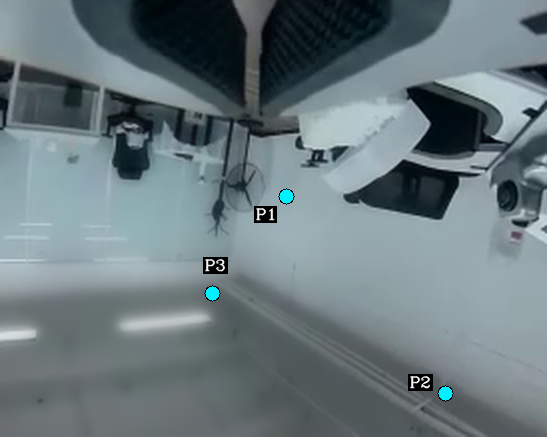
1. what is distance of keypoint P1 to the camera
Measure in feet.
approx. 15.1 feet
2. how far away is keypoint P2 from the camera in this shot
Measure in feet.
approx. 8.4 feet
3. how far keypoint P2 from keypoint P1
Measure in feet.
approx. 10.9 feet
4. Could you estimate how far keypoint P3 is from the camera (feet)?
approx. 17.0 feet
